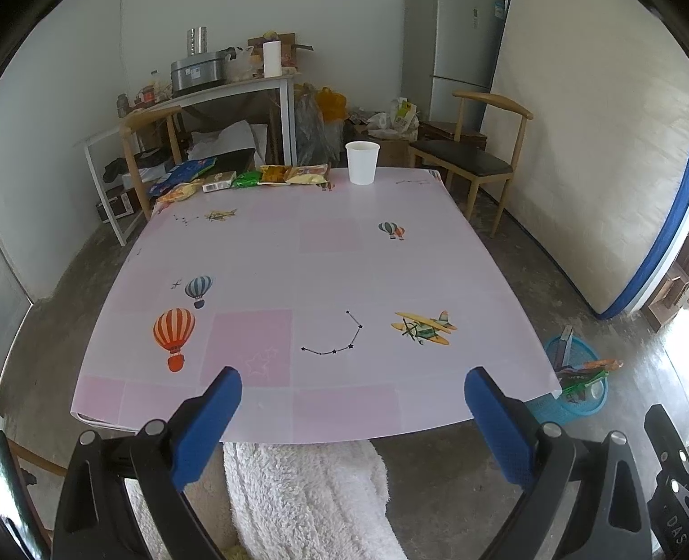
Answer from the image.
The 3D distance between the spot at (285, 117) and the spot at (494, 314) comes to 112 centimetres.
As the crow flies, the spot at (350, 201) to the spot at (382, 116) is 146 centimetres.
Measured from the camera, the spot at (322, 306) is 31 centimetres away.
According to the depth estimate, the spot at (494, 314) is 30 centimetres from the camera.
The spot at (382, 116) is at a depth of 159 centimetres.
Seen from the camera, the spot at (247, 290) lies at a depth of 33 centimetres.
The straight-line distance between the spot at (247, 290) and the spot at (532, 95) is 170 centimetres.
